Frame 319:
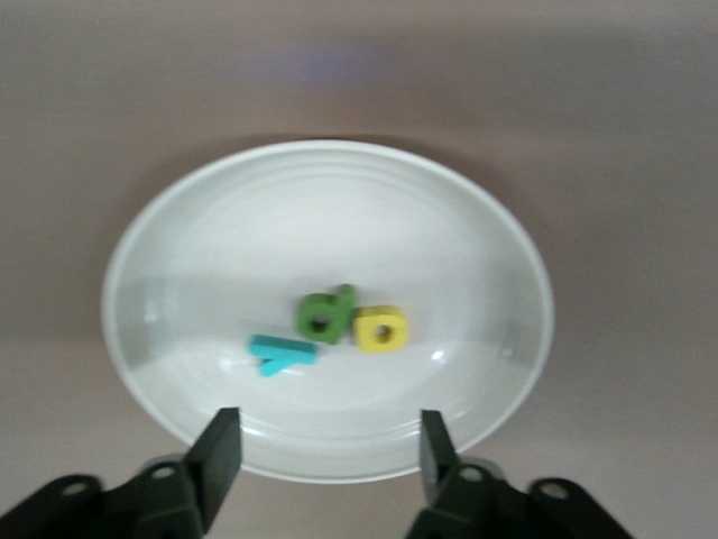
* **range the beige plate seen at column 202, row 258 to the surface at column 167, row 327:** 4.2 centimetres
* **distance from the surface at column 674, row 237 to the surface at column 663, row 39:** 8.9 centimetres
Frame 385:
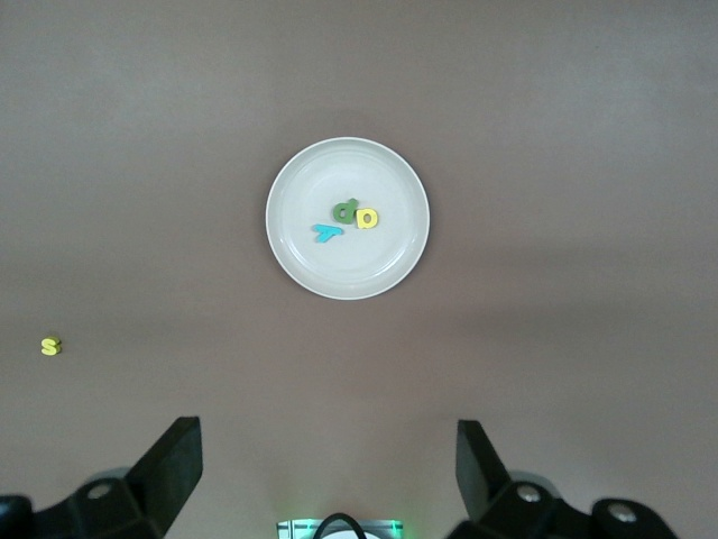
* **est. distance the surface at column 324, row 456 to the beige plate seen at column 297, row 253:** 31.2 centimetres
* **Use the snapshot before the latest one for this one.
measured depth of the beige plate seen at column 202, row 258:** 19.2 centimetres
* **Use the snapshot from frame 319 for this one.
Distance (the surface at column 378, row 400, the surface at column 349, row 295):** 7.8 centimetres
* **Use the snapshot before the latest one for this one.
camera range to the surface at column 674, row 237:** 20.1 centimetres
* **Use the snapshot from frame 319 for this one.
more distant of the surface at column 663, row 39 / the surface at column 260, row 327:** The surface at column 260, row 327
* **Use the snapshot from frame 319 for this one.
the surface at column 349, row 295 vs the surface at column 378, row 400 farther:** The surface at column 378, row 400
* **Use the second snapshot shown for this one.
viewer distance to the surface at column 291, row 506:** 66.7 centimetres
